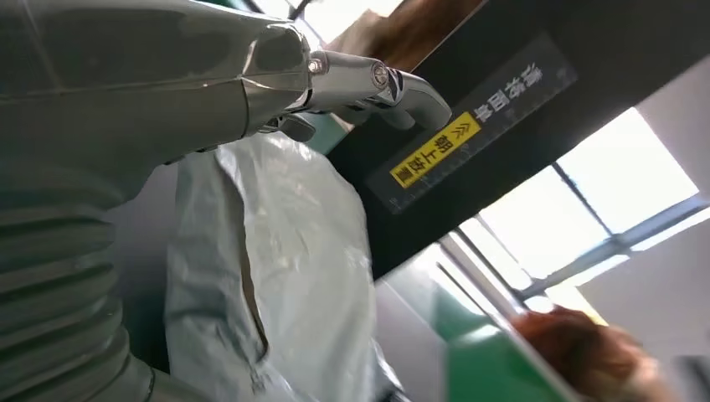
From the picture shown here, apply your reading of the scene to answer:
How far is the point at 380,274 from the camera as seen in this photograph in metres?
0.29
